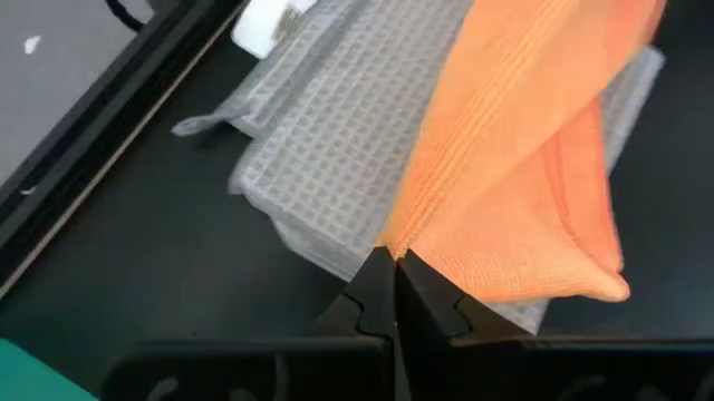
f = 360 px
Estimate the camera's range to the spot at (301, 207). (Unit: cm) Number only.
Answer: 18.4
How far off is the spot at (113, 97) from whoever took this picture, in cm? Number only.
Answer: 18.6
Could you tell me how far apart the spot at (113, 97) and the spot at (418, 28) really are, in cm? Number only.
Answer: 16.8
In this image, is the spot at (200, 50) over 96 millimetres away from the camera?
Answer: Yep.
